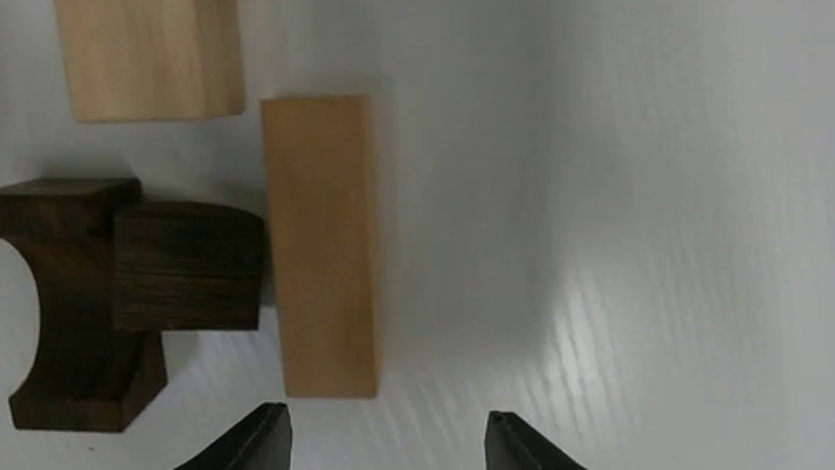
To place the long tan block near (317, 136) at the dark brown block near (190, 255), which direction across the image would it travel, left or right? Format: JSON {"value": "left"}
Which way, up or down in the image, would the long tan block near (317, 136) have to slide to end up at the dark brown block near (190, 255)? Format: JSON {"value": "down"}
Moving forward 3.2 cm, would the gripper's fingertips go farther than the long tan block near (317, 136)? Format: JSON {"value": false}
